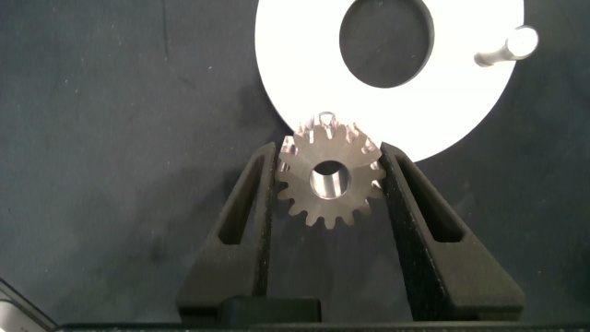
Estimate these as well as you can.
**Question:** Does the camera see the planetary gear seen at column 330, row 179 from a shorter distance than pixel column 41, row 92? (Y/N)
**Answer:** Y

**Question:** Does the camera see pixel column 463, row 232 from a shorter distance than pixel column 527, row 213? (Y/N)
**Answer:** Y

